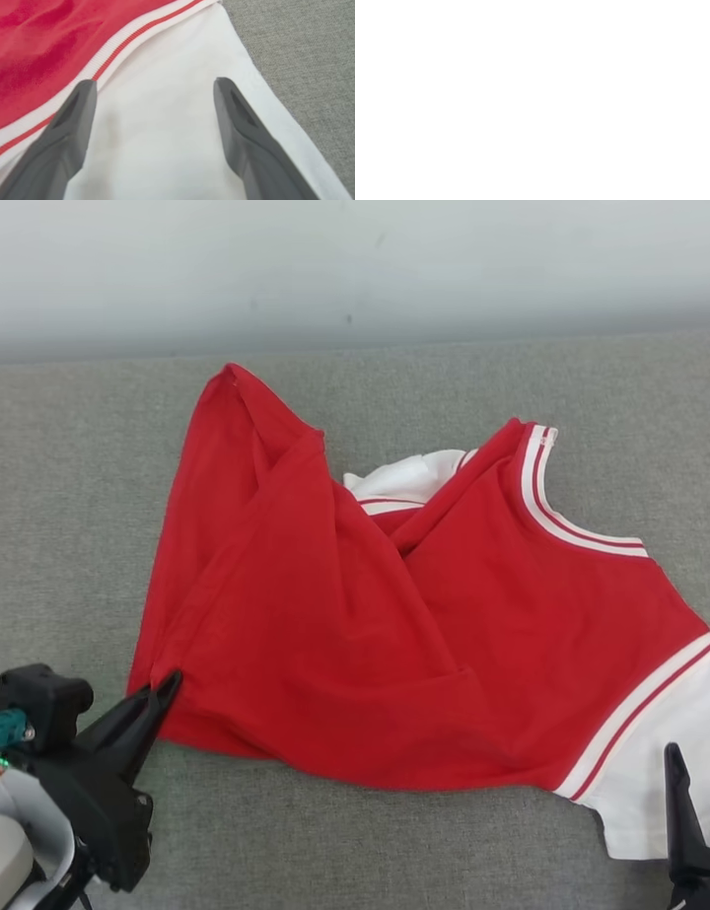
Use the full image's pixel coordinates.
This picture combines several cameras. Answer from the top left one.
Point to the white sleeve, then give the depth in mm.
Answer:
(164, 165), 119 mm

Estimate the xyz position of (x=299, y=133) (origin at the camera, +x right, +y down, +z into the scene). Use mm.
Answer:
(47, 13, 116)

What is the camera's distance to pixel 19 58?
0.139 m

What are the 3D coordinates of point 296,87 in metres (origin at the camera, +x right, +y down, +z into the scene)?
(0.053, -0.006, 0.132)

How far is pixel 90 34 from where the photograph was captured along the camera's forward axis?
0.156m

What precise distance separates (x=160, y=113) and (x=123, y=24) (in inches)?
2.10

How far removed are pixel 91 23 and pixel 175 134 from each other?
0.080 m

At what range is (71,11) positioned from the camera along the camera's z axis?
0.174 meters

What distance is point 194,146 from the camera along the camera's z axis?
12.2 cm

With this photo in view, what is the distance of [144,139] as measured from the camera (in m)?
0.126

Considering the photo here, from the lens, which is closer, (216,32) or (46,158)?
(46,158)

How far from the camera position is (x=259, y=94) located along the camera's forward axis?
12.9 centimetres

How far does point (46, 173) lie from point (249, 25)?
12.5 centimetres

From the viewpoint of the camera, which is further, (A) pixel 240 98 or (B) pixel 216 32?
(B) pixel 216 32

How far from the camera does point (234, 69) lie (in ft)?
0.457

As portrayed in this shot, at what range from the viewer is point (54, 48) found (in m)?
0.148

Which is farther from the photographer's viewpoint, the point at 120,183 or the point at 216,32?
the point at 216,32
